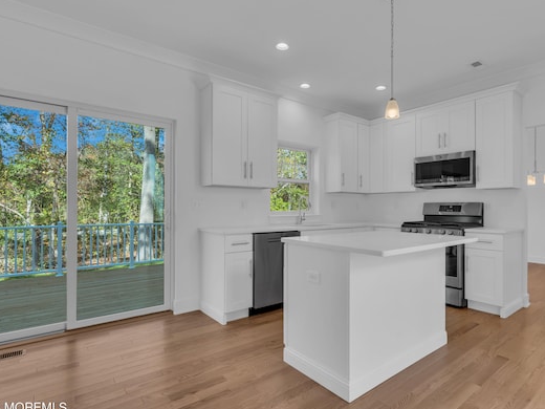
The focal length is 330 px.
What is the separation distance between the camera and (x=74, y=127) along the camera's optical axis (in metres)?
3.31

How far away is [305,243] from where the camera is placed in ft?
7.35

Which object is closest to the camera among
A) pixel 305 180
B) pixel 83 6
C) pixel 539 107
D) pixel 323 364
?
pixel 323 364

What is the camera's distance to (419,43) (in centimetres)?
323

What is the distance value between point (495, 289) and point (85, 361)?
388 cm

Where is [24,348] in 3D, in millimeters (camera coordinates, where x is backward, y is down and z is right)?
(-2890, 1182, -2022)

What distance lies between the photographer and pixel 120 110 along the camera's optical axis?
3.47 m

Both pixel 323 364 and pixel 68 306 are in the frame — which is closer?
pixel 323 364

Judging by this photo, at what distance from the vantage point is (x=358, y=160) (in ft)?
16.7

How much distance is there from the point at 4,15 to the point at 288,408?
3682 mm

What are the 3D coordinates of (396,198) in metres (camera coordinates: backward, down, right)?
(-5.18, -0.09, 2.00)

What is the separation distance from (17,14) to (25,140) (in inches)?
40.6

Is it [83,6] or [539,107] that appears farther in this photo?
[539,107]

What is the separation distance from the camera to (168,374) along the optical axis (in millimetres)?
2378

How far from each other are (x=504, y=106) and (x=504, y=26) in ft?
3.38

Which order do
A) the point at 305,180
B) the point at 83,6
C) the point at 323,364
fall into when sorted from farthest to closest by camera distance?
the point at 305,180
the point at 83,6
the point at 323,364

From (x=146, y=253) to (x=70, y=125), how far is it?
146cm

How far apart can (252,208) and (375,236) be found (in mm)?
2098

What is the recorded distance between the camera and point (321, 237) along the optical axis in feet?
8.25

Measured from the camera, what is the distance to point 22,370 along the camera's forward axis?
2.52 m

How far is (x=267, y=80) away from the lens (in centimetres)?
433

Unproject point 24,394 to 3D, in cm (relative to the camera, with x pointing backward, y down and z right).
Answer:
(-220, 119, -154)

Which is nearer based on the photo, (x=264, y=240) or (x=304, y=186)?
(x=264, y=240)
